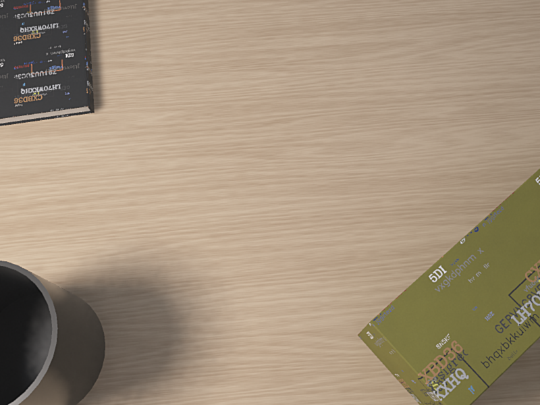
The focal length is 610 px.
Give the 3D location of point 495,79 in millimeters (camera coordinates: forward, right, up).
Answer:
(489, 180, 98)

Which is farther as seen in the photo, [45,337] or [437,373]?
[45,337]

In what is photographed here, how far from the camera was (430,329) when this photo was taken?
1.178 ft

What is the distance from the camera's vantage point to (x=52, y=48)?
497mm

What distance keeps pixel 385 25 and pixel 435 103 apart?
8.0 cm

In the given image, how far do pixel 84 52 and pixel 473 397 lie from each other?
38.1cm

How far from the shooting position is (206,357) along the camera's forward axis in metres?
0.43

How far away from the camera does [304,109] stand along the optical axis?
0.49 m

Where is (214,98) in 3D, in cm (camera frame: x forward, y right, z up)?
(49.1, -4.4, 8.3)

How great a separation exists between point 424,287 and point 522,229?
0.07 m

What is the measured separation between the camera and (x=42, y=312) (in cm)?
43.7

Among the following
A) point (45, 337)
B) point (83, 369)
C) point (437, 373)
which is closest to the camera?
point (437, 373)

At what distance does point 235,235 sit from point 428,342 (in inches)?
6.43

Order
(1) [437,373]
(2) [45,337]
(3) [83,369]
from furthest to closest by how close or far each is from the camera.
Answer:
(2) [45,337]
(3) [83,369]
(1) [437,373]

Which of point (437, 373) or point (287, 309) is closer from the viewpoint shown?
point (437, 373)

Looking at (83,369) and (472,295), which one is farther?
(83,369)

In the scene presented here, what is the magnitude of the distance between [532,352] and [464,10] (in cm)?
27.8

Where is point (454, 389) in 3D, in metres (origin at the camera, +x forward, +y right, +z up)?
(0.348, 0.105, -0.106)

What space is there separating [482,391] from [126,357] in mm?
235

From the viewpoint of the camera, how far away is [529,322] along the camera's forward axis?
358 mm

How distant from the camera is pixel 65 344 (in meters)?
0.35

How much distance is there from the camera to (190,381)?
16.65 inches

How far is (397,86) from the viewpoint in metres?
0.49
